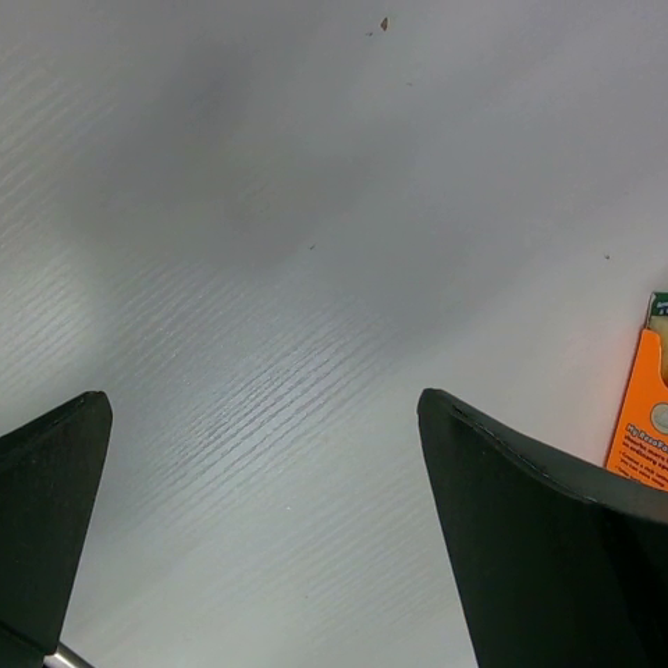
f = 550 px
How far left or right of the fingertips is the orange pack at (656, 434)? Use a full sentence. The off-center distance of the orange pack at (656, 434) from the gripper centerline is 17.1 cm right.
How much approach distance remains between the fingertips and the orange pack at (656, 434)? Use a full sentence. The forward distance from the fingertips along the tool axis to the orange pack at (656, 434) is 3.7 cm.
